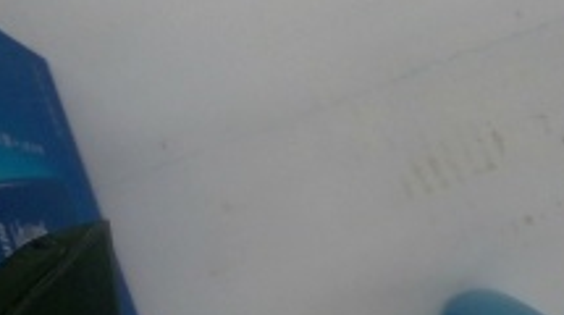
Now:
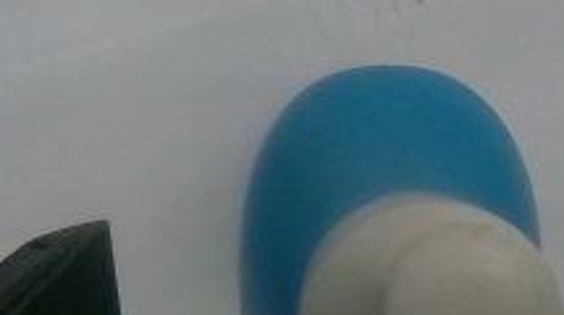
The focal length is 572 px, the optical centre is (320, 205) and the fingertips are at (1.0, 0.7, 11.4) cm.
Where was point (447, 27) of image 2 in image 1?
[548, 236]
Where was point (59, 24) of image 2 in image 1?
[295, 246]
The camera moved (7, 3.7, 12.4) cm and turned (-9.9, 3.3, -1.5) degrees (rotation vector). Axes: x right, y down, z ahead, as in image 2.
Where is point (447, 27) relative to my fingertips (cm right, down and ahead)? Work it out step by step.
In image 1: (548, 236)
Lens distortion: small
With the camera's turn undone = (548, 236) rotated by (9.9, -3.3, 1.5) degrees = (512, 143)
Disparity in y = 143 - 27 = 116 px
Pixels from centre = 143 - 205 = -62 px
Depth = (focal length · move down - pixels from centre · move ahead) / disparity = (572 · 3.7 - (-62) · 12.4) / 116 = (2116.4 - (-768.8)) / 116 = 2885.2 / 116 = 24.9 cm
Right of the camera = (x - centre x) · depth / focal length = (447 - 320) · 24.9 / 572 = 5.5 cm
Down from the camera = (y - centre y) · depth / focal length = (27 - 205) · 24.9 / 572 = -7.7 cm
Offset = (right, down, depth) - fingertips = (5.5, -7.7, 24.9) - (1.0, 0.7, 11.4) = (4.5, -8.4, 13.5) cm
Between the fingers? no
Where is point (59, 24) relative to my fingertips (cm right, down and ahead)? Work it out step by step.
In image 1: (295, 246)
Lens distortion: small
With the camera's turn undone = (295, 246) rotated by (9.9, -3.3, 1.5) degrees = (262, 146)
Disparity in x = 262 - 59 = 203 px
Pixels from centre = 262 - 320 = -58 px
Depth = (focal length · move right - pixels from centre · move ahead) / disparity = (572 · 7 - (-58) · 12.4) / 203 = (4004 - (-719.2)) / 203 = 4723.2 / 203 = 23.3 cm
Right of the camera ≈ -10.8 cm
Down from the camera ≈ -7.4 cm
Offset = (right, down, depth) - fingertips = (-10.8, -7.4, 23.3) - (1.0, 0.7, 11.4) = (-11.8, -8.1, 11.9) cm
Between the fingers? no
